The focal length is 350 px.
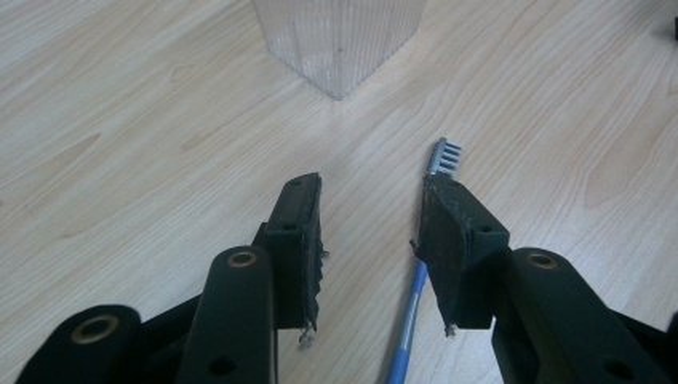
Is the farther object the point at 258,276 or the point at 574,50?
the point at 574,50

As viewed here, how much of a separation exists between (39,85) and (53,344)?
0.30 metres

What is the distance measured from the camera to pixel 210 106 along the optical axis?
0.833 ft

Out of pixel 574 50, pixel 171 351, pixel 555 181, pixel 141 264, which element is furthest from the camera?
pixel 574 50

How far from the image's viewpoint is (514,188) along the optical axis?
0.756ft

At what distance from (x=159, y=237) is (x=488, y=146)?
0.23 metres

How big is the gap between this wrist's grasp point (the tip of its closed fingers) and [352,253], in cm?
10.3

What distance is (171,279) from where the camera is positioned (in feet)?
0.67

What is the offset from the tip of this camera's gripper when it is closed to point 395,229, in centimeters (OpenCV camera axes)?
(2.6, 1.6, 10.5)

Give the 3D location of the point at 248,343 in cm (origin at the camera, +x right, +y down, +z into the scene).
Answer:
(-1.4, 2.3, 5.2)

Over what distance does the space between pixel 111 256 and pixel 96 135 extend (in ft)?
0.30

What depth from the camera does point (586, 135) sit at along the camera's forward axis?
0.25 m

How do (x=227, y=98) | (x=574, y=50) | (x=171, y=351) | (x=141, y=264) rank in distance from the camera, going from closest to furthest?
(x=171, y=351) < (x=141, y=264) < (x=227, y=98) < (x=574, y=50)

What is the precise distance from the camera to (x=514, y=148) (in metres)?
0.24

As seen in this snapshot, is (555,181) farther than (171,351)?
Yes

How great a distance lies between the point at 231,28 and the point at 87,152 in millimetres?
145

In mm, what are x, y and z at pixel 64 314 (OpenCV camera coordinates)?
(-157, 70, 198)

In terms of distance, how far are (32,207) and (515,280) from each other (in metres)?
0.28

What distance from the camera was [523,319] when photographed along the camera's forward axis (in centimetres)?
6.2

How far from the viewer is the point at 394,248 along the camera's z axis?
0.701 feet

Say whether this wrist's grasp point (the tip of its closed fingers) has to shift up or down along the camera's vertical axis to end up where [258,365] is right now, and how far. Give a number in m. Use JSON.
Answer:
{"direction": "down", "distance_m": 0.017}

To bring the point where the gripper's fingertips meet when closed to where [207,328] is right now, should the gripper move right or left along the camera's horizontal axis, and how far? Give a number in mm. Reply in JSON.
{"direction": "left", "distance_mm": 31}

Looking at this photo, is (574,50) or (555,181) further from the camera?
(574,50)

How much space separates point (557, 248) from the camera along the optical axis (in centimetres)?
21.5

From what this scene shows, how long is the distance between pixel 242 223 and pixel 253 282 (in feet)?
0.53

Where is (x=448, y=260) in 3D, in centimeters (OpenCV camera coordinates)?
(2.6, 1.6, 8.4)

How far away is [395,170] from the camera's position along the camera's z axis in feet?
0.77
